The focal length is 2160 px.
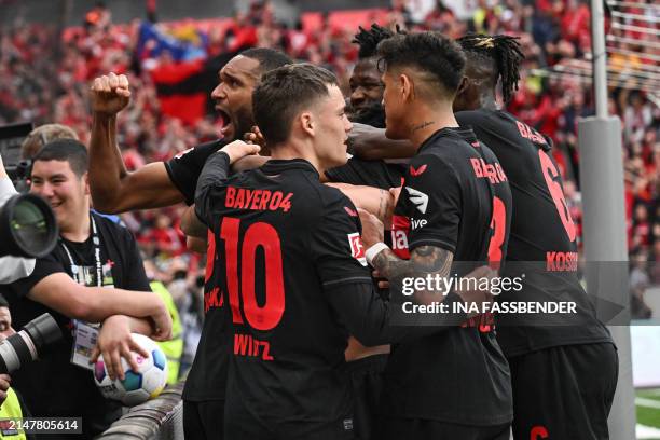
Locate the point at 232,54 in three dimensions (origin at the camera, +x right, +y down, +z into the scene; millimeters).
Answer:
(-1783, -3024, 39500)

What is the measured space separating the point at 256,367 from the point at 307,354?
0.18 meters

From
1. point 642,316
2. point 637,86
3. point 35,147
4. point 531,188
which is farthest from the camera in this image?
point 637,86

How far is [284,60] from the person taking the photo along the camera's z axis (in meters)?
9.00

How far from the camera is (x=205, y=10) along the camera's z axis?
4809cm

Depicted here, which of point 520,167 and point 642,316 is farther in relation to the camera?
point 642,316

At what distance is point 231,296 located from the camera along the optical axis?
712 centimetres

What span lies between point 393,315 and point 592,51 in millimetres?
5043

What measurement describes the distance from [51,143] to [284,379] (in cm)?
376

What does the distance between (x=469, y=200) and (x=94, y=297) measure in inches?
94.8

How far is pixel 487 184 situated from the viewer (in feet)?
23.8

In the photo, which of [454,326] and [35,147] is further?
[35,147]

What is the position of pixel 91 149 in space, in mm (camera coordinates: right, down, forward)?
(-994, -294, 9000)

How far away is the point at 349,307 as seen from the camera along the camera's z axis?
21.7 feet

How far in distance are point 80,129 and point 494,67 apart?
3069 cm

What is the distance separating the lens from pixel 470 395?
706 centimetres

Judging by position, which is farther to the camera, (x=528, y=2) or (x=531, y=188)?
(x=528, y=2)

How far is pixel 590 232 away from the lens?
1103 centimetres

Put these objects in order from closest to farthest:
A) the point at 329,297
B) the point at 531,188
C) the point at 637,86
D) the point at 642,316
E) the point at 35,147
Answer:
the point at 329,297
the point at 531,188
the point at 35,147
the point at 642,316
the point at 637,86

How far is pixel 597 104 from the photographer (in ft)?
37.1

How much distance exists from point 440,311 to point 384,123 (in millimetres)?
2270

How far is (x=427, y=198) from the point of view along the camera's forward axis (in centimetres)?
692

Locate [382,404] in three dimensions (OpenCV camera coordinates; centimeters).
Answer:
(18, 63, 735)
